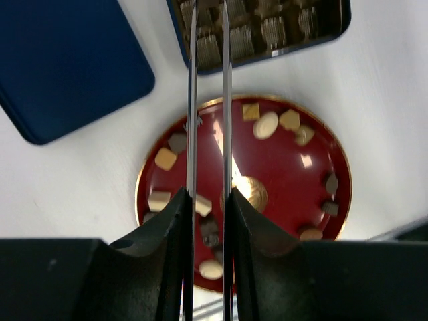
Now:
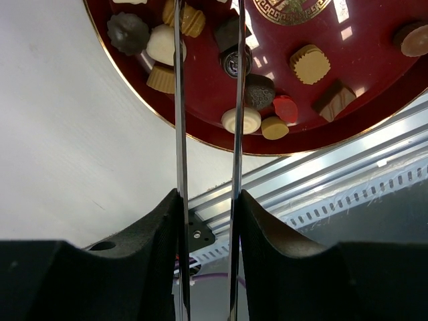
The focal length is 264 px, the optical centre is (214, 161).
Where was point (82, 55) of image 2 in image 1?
[122, 224]
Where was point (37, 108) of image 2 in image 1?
hidden
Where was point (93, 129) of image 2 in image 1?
hidden
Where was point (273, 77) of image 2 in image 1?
hidden
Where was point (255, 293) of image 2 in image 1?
on the gripper
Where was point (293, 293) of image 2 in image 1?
on the gripper
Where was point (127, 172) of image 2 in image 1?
hidden
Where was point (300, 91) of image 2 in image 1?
hidden
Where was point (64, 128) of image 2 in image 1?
hidden
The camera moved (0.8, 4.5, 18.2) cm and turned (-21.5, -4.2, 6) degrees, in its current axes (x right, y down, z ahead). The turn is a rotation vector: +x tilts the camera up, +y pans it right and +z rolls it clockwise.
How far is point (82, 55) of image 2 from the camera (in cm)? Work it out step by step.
Match in image 1: (122, 224)
Lens distortion: small
Corrected for the turn = (122, 224) rotated by (21.5, 4.2, -6) degrees = (147, 131)
Parallax in y = 131 - 55 = 76 px
Pixels from centre = 131 - 161 = -30 px
Depth = (focal length * move down - pixels from centre * move ahead) / parallax = (264 * 4.5 - (-30) * 18.2) / 76 = (1188 - (-546)) / 76 = 1734 / 76 = 22.8 cm
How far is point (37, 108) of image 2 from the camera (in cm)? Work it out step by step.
Match in image 1: hidden, so can't triangulate
Estimated depth ≈ 24.7 cm
